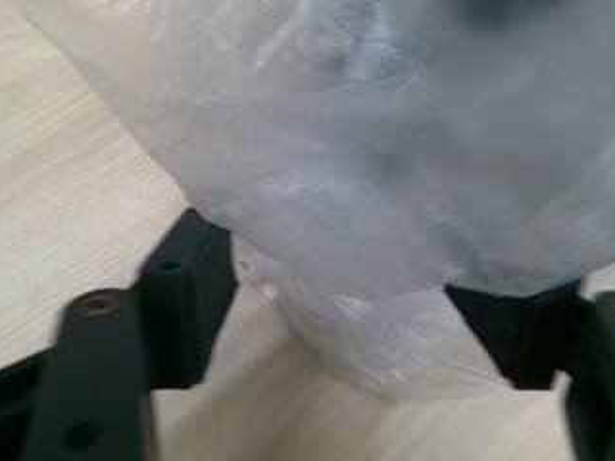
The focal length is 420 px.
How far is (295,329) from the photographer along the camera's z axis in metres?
0.129

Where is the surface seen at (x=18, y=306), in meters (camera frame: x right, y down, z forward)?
(-0.086, 0.023, 0.123)

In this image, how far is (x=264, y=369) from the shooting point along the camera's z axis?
5.01 inches

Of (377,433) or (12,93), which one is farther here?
(12,93)

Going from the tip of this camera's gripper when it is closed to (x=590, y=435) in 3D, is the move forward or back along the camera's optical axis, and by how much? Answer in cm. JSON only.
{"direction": "back", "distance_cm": 5.1}

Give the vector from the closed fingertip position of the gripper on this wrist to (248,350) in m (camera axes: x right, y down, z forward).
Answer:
(-0.029, 0.031, 0.016)

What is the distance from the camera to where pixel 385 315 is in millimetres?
122

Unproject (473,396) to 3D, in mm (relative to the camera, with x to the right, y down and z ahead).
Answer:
(54, 54, 134)

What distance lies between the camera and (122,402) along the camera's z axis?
5.1cm

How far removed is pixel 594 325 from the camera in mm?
64

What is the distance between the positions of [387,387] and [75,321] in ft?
0.307

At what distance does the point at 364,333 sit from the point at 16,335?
3.96 inches

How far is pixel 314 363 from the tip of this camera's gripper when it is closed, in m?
0.040

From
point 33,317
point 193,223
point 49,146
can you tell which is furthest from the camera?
point 49,146

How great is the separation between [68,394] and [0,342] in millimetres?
89

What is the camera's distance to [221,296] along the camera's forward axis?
0.090m

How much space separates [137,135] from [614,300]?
14.1cm

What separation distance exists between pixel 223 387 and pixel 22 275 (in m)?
0.070

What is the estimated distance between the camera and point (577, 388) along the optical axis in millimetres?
68

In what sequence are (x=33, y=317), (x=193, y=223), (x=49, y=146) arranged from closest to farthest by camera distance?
(x=193, y=223) < (x=33, y=317) < (x=49, y=146)

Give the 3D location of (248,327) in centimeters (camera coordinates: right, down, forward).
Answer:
(-1.8, 3.1, 13.1)

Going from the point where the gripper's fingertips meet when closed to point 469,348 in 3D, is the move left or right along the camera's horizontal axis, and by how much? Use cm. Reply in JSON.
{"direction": "right", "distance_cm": 3.9}

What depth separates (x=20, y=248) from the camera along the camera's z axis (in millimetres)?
129

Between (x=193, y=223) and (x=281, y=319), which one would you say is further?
(x=281, y=319)

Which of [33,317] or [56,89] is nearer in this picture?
[33,317]

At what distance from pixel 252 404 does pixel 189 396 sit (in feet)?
0.061

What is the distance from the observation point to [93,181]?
141 millimetres
